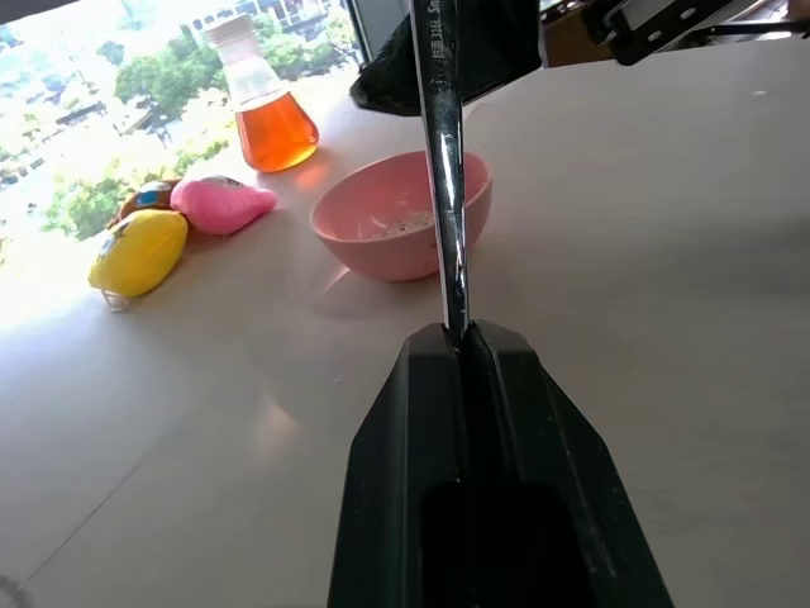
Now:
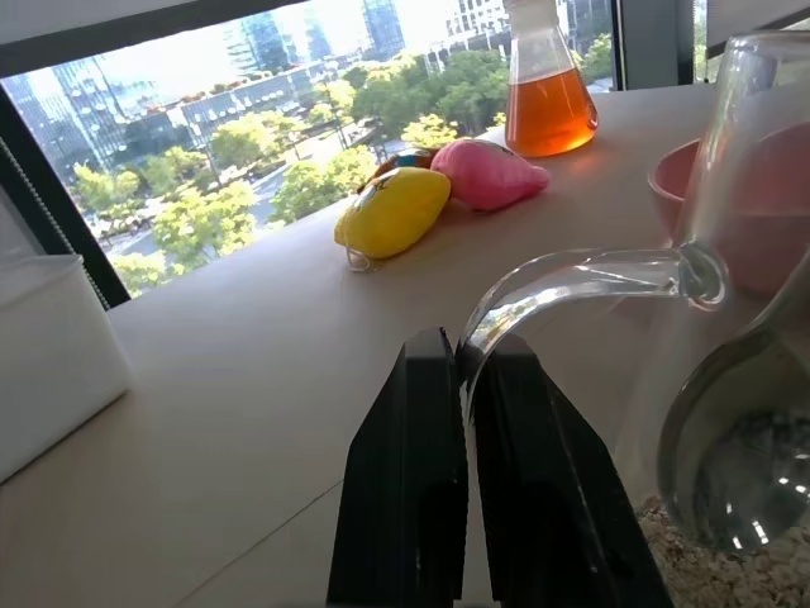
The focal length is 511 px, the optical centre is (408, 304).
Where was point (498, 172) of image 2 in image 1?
[225, 204]
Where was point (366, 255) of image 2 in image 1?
[122, 295]
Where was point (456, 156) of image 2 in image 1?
[187, 195]
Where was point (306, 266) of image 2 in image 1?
[69, 311]
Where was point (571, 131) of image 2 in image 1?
[294, 148]
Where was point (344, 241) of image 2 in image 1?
[98, 286]
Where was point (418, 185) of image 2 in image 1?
[155, 228]
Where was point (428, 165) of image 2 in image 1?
[168, 200]
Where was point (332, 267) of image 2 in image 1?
[94, 309]
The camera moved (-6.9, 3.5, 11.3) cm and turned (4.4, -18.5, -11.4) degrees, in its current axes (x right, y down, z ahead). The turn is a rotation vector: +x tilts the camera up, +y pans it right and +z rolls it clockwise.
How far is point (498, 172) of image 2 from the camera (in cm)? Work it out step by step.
Same point in image 1: (225, 204)
Lens distortion: small
Corrected for the turn = (225, 204) rotated by (-4.4, 18.5, 11.4) degrees = (415, 232)
Disparity in x = 415 - 498 = -83 px
Pixels from centre = 415 - 408 = 7 px
Depth = (focal length · move right - pixels from centre · move ahead) / disparity = (511 · (-6.9) - 7 · 11.3) / (-83) = (-3525.9 - 79.1) / (-83) = -3605 / (-83) = 43.4 cm
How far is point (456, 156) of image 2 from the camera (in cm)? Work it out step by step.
Same point in image 1: (187, 195)
Lens distortion: small
Corrected for the turn = (187, 195) rotated by (-4.4, 18.5, 11.4) degrees = (384, 220)
Disparity in x = 384 - 456 = -72 px
Pixels from centre = 384 - 408 = -24 px
Depth = (focal length · move right - pixels from centre · move ahead) / disparity = (511 · (-6.9) - (-24) · 11.3) / (-72) = (-3525.9 - (-271.2)) / (-72) = -3254.7 / (-72) = 45.2 cm
